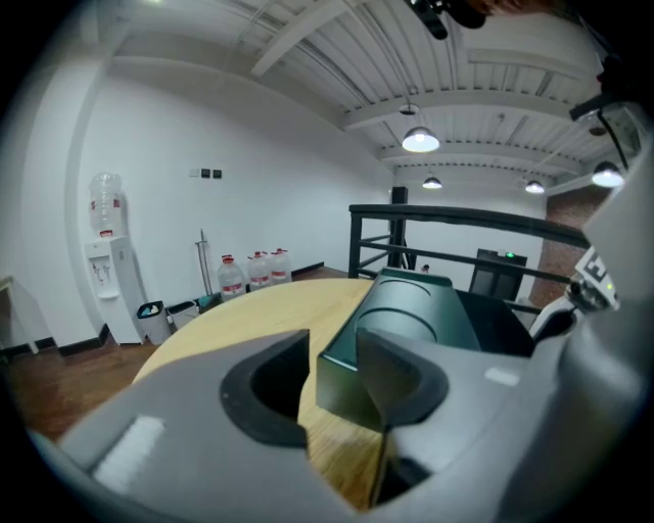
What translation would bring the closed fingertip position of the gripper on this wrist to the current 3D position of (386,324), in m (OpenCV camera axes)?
(0.051, 0.012, 0.037)

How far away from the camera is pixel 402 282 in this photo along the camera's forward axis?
239 millimetres

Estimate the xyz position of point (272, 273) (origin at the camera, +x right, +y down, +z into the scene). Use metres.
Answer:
(-0.660, 0.139, 1.721)

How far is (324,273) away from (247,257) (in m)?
1.165

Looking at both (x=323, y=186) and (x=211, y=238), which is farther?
(x=323, y=186)

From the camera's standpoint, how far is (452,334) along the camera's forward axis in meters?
0.123

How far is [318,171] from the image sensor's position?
2104mm

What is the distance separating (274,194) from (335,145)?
4.955ft

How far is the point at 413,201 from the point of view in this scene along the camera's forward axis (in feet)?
15.544

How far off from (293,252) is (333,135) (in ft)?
6.765

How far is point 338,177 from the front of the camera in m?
2.492

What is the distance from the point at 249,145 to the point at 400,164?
4.986 meters

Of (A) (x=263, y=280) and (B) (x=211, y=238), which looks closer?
(B) (x=211, y=238)

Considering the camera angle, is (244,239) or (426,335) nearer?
(426,335)

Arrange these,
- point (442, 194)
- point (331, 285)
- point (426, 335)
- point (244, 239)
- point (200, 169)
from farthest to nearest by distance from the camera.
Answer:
point (442, 194)
point (244, 239)
point (200, 169)
point (331, 285)
point (426, 335)

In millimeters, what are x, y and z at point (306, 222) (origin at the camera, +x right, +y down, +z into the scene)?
(-332, -561, 2148)

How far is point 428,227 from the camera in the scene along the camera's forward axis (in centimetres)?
436.9

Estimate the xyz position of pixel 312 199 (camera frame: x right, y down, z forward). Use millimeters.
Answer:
(-249, -899, 2144)

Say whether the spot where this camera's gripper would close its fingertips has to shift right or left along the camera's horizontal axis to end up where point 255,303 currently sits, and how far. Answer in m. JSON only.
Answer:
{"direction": "left", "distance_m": 0.161}

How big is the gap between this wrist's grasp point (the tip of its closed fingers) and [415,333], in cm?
8.2

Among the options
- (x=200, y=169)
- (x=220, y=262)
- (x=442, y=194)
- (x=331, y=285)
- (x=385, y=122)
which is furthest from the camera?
(x=442, y=194)

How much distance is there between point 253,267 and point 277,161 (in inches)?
49.34

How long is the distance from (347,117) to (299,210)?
6.286 ft

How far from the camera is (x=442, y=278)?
0.231 m

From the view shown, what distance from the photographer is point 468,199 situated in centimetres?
365.7

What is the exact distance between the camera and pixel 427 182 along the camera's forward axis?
3312 mm

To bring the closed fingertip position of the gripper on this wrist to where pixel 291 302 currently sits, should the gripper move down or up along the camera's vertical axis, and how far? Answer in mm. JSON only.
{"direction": "down", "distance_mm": 36}
